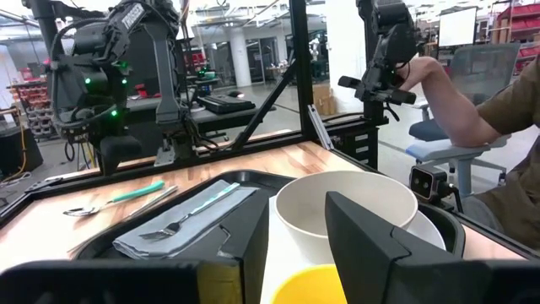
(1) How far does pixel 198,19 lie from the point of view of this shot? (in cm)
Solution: Roughly 429.7 cm from the viewpoint.
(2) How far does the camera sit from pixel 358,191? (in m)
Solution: It's 0.404 m away.
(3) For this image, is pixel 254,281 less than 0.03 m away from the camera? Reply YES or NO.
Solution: NO
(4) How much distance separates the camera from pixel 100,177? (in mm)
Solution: Maybe 704 mm.
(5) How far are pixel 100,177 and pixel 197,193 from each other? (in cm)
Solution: Looks like 33.4 cm.
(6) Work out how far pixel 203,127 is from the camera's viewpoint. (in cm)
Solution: Maybe 105.5 cm.
